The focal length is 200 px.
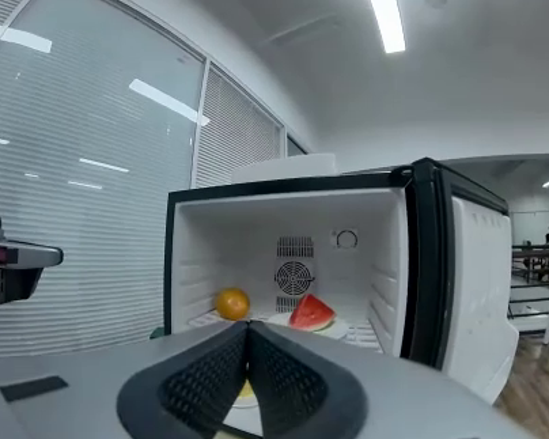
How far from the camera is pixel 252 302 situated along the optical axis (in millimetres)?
515

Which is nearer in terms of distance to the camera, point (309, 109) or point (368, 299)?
point (368, 299)

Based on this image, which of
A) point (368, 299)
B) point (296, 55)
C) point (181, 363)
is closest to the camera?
point (181, 363)

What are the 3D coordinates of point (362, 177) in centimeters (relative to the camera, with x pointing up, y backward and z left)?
(5.8, -27.6, -12.2)

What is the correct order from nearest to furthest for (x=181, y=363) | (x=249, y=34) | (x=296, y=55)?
(x=181, y=363), (x=249, y=34), (x=296, y=55)

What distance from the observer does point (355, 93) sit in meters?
2.734

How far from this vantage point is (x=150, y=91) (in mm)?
864

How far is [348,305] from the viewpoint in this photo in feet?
1.460

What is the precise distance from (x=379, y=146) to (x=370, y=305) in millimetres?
2689

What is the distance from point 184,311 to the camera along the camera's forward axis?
36.0cm

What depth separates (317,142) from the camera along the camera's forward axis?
115.56 inches

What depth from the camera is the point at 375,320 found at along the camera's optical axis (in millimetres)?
350

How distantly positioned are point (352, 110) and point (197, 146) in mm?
2534

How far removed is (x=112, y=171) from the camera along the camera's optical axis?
0.712 metres

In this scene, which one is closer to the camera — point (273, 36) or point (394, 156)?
point (273, 36)

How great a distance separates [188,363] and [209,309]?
422mm

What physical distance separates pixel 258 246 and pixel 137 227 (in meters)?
0.639

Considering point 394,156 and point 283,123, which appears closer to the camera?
point 283,123

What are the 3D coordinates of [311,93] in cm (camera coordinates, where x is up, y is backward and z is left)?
(189.7, -283.4, -59.0)

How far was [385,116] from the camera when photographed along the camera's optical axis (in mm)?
2521

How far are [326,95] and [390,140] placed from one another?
3.864ft

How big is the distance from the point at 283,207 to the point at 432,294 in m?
0.252

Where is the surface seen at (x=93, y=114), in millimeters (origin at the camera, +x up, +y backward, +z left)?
(456, -626, 754)
